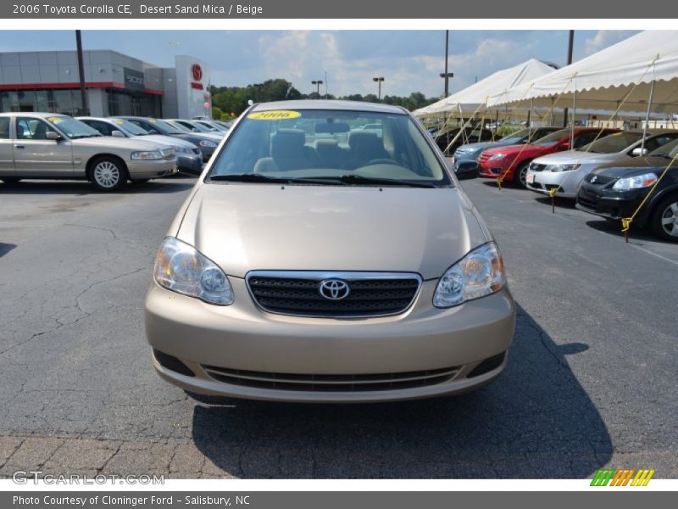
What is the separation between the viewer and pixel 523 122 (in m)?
41.6

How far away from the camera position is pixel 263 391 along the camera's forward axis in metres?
2.62

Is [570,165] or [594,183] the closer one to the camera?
[594,183]

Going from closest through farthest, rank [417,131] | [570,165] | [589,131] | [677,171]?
[417,131] < [677,171] < [570,165] < [589,131]

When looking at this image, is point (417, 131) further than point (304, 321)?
Yes

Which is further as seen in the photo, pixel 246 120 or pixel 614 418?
pixel 246 120

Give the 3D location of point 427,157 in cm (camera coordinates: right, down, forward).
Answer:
(63, -69, 405)

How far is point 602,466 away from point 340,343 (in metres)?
1.42

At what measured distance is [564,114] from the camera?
26.0m

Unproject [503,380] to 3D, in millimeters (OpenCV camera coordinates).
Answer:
(1038, 792, 3566)

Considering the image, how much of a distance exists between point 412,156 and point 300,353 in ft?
6.75

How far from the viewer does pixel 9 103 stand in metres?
41.3

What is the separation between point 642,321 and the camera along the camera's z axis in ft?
15.3

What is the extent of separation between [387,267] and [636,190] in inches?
269

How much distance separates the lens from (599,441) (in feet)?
9.55

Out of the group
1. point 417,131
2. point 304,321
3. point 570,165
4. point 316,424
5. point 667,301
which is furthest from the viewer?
point 570,165

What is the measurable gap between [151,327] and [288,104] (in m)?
2.59

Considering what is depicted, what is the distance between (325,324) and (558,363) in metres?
2.03

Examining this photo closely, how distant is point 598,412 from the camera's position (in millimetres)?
3197

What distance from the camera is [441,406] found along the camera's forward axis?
3.24 metres

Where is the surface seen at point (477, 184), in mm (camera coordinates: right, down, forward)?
(3714, -1874, 15188)

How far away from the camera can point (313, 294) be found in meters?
2.63

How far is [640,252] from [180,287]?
6371 millimetres
